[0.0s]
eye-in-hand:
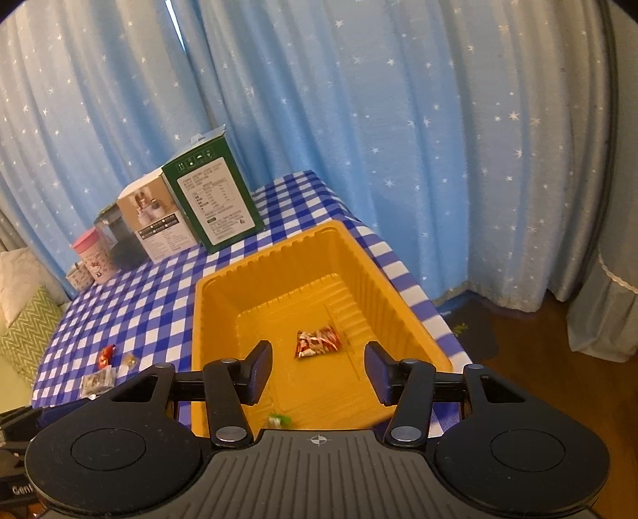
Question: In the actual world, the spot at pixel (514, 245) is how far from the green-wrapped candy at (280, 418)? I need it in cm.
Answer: 98.6 centimetres

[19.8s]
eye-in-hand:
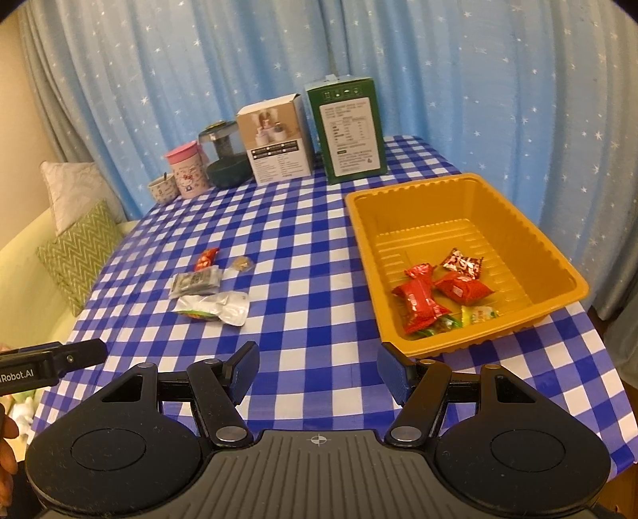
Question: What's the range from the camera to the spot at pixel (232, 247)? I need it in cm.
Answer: 50.0 centimetres

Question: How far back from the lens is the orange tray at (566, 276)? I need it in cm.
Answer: 22.4 centimetres

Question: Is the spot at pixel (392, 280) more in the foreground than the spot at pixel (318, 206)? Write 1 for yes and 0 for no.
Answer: 1

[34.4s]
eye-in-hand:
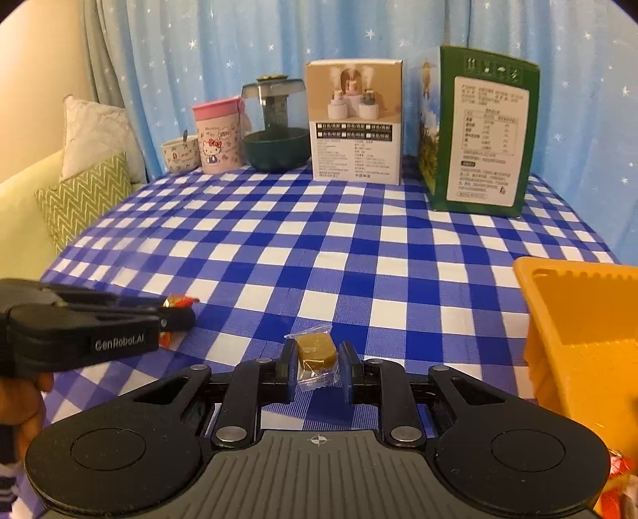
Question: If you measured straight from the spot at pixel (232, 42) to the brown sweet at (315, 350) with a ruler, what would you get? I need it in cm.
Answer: 89.1 centimetres

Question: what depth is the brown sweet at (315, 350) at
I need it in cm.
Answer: 13.5 centimetres

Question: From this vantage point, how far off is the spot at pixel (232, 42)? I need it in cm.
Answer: 63.3 centimetres

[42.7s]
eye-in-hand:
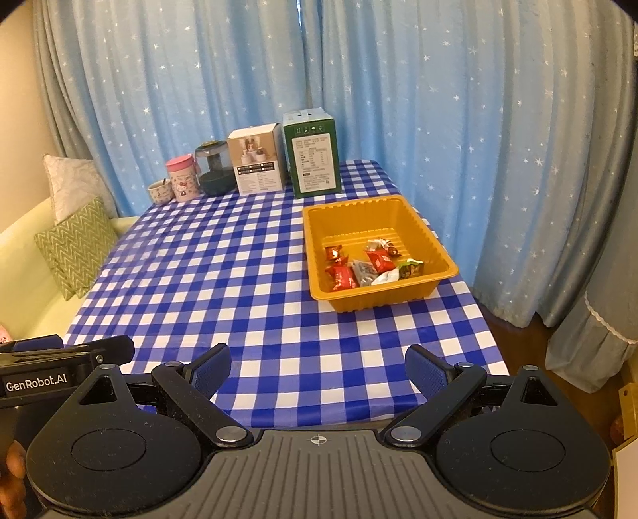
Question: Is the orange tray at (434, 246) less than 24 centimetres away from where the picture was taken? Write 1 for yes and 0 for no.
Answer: 0

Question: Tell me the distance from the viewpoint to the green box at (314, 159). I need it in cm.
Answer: 71.7 centimetres

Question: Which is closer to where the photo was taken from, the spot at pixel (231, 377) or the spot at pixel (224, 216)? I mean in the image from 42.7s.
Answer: The spot at pixel (231, 377)

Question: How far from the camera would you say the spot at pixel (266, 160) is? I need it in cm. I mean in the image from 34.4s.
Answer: 47.4 centimetres

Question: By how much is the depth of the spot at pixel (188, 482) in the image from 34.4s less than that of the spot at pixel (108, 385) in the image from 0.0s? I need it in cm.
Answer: 31.6 centimetres

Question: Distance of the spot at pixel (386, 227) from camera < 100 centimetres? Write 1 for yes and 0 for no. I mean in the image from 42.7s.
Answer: 1

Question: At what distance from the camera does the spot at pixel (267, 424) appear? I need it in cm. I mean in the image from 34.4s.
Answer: 16.3 centimetres

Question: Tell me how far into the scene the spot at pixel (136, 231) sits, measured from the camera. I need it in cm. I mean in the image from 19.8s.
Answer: 67.1 centimetres

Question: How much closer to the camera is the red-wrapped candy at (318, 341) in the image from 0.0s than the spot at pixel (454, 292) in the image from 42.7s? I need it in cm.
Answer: 13.6 centimetres

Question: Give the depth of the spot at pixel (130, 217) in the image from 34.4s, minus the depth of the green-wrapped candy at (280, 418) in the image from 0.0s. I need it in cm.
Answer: 14.4 centimetres

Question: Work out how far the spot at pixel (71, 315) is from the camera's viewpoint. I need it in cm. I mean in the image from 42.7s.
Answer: 102.1 centimetres

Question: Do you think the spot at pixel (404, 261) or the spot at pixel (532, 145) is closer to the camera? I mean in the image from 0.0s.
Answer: The spot at pixel (532, 145)

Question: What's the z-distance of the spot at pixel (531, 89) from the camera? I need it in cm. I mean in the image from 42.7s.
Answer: 64.3 centimetres

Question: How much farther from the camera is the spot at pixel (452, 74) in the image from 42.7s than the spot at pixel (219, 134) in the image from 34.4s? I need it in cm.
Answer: 25.3 centimetres

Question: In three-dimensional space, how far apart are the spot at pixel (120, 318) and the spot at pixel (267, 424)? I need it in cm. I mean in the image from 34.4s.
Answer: 10.4 centimetres

